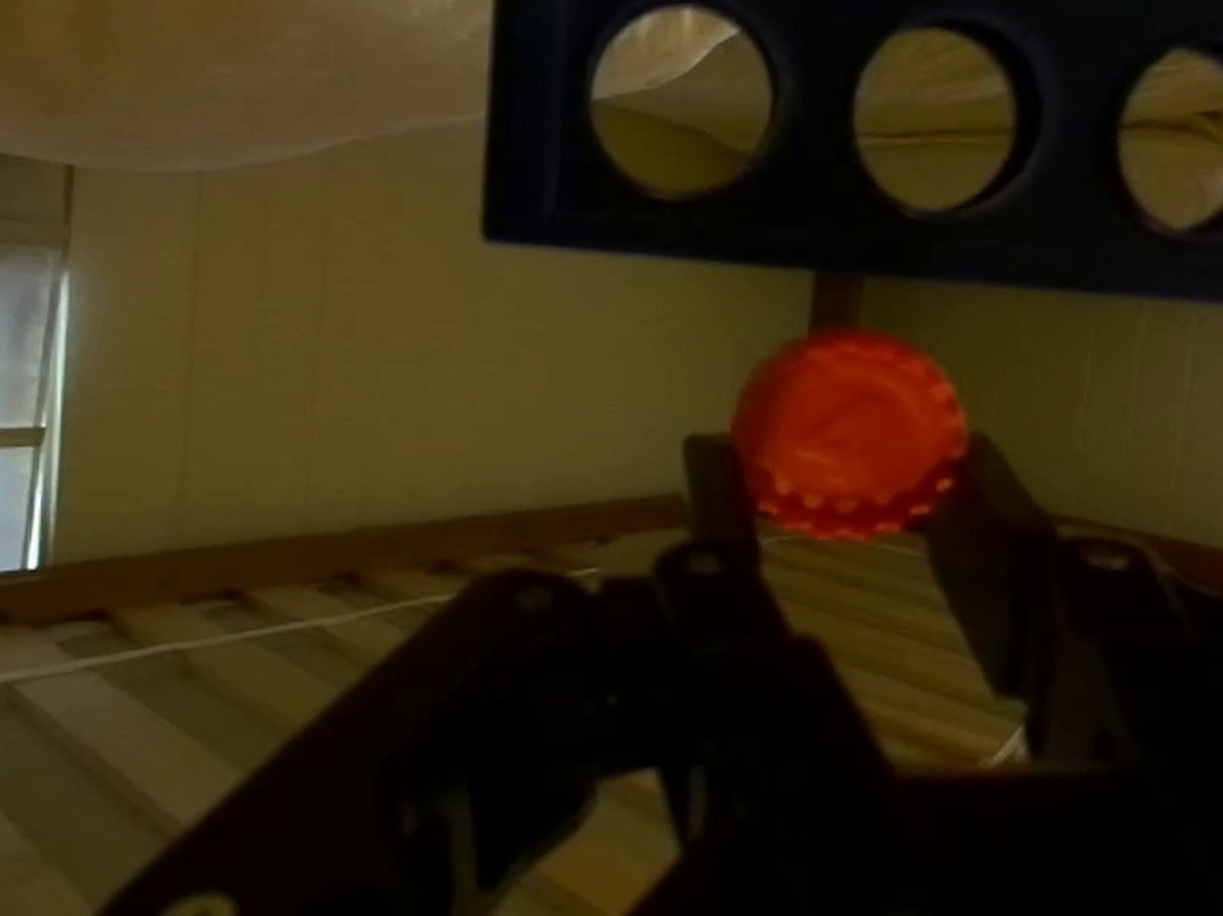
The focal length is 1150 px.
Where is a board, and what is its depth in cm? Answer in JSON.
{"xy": [1081, 8], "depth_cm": 14.6}
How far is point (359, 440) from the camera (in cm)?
151.9
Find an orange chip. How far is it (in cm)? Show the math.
Position in the image: (852, 428)
Endpoints: (730, 434), (968, 434)
Size in pixels = 968 - 730 = 238 px
True size ≈ 3.3 cm
Distance from the camera = focal length * true size / size in pixels = 1150 * 3.3 / 238 = 15.9 cm
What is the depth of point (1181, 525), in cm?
168.3
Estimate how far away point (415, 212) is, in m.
1.544
